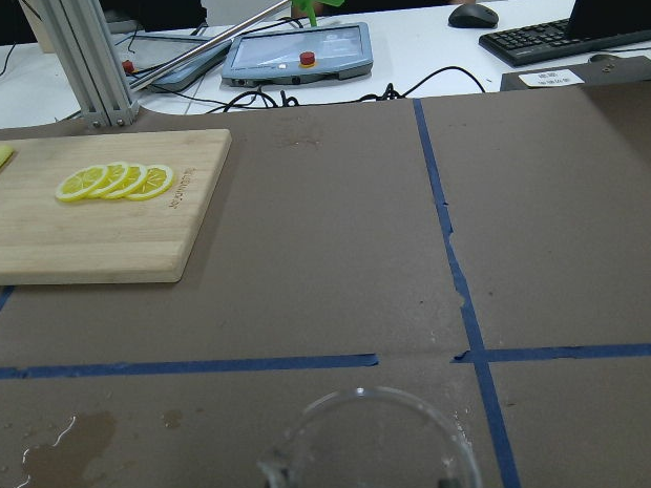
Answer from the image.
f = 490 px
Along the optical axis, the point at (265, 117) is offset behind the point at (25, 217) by 14.8 cm.
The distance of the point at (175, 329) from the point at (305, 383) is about 11.8 cm.
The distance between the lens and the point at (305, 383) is 33.9 cm.
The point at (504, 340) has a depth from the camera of 35.1 cm.
